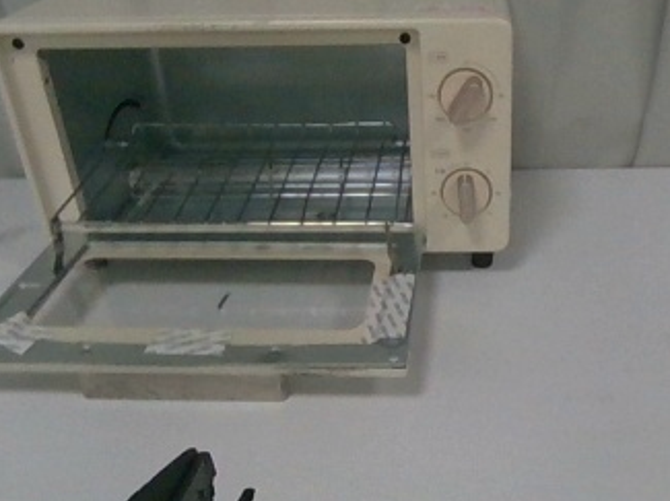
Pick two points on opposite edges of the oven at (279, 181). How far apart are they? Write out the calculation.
Real span: about 34.7 cm
Opposite edges: (29, 181), (508, 181)
Span in pixels = 508 - 29 = 479 px
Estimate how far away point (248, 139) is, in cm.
73.8
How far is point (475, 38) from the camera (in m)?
0.55
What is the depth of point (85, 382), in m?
0.51
